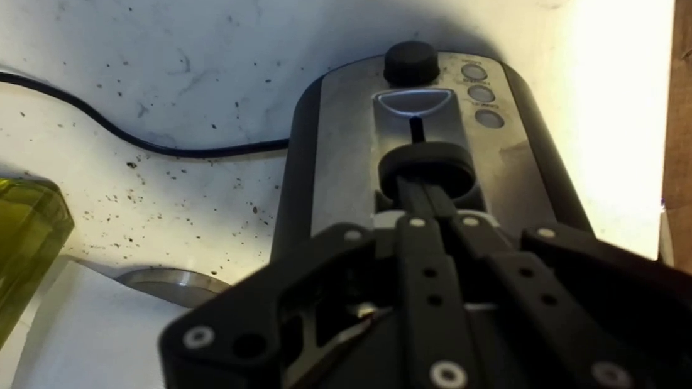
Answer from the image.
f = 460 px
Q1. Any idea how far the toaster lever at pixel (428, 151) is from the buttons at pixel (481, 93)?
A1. 6.9 centimetres

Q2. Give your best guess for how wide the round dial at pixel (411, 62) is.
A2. 2.7 centimetres

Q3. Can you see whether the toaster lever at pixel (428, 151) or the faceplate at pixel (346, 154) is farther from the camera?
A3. the faceplate

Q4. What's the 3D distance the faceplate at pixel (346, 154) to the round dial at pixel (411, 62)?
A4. 6.2 centimetres

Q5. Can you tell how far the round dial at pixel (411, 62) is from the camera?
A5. 23.2 centimetres

